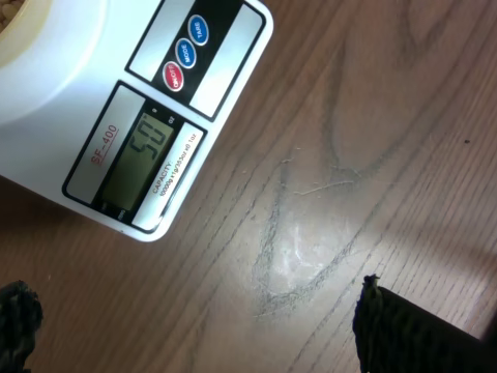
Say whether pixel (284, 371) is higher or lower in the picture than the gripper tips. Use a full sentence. In the picture, pixel (284, 371) appears lower than the gripper tips.
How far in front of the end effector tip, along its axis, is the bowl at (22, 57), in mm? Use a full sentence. Ignoring sideways offset, the bowl at (22, 57) is ahead of the fingertips along the approach axis by 92 mm.
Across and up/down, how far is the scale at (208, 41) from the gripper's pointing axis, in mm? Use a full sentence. The alignment correction needed for the scale at (208, 41) in the gripper frame is 5 mm right and 63 mm up.
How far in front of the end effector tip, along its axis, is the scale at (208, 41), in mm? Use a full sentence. Ignoring sideways offset, the scale at (208, 41) is ahead of the fingertips along the approach axis by 130 mm.
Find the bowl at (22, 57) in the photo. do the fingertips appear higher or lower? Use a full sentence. The fingertips are lower in the photo.
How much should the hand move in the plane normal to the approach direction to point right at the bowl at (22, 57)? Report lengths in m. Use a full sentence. The in-plane displacement from the gripper axis to the bowl at (22, 57) amounts to 0.081 m left and 0.058 m up.
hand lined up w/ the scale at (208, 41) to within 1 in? no
